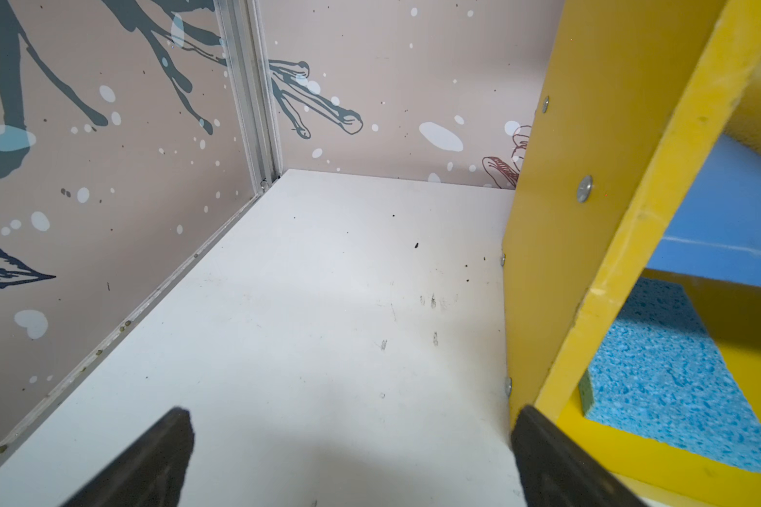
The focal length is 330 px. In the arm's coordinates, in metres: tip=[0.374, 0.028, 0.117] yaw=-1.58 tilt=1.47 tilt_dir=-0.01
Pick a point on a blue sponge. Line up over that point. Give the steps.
Blue sponge: at (659, 389)
Going straight down, the gripper lands: below the picture
Offset right in the picture ≈ 0.171 m
Offset up in the picture ≈ 0.056 m
Picture right, in the arm's axes = (cos(yaw), sin(yaw)) = (cos(-1.58), sin(-1.58)) = (-0.009, -1.000)
Picture up, in the arm's axes = (-sin(yaw), cos(yaw)) = (1.000, -0.009)
Move = offset right × picture right + offset up × picture up = 0.171 × (-0.009, -1.000) + 0.056 × (1.000, -0.009) = (0.054, -0.172) m
Target = tip + move = (0.374, 0.028) + (0.054, -0.172) = (0.428, -0.144) m
Length of the move = √(0.054² + (-0.172)²) = 0.180 m
Lined up before the move (within 0.02 m)? 0.180 ≥ 0.02, so no
